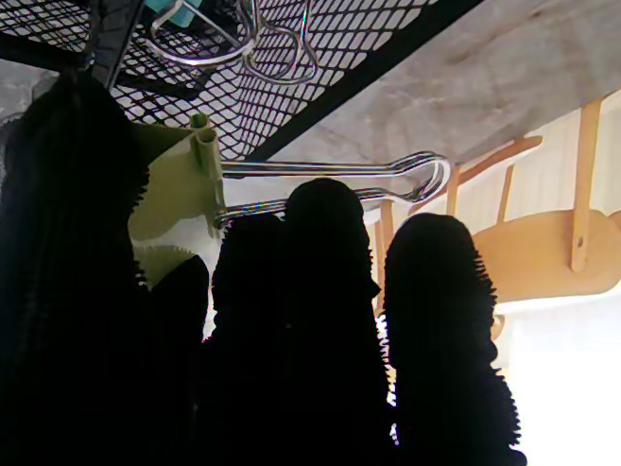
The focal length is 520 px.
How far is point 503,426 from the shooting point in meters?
0.102

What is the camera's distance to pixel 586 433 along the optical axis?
10.38 inches

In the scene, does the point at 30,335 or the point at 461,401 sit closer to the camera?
the point at 30,335

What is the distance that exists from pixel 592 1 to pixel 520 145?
13.6 centimetres

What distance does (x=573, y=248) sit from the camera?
30.9cm

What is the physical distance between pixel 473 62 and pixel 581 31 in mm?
49

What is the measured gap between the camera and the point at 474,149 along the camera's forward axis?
1.307 ft

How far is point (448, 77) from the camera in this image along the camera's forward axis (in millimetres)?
301

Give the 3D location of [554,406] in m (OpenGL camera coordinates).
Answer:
(0.127, -0.092, -0.283)

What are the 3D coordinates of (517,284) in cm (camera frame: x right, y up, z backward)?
(12.5, -3.3, -33.3)

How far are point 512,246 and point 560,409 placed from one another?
10.9cm

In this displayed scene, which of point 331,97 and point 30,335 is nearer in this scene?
point 30,335

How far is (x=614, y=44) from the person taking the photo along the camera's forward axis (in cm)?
28.2

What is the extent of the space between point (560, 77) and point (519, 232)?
0.094 metres

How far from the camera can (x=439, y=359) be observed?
0.105 meters

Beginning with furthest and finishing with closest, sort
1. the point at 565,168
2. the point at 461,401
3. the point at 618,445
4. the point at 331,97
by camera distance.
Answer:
the point at 565,168 > the point at 618,445 > the point at 331,97 > the point at 461,401

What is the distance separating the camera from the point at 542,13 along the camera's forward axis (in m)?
0.255
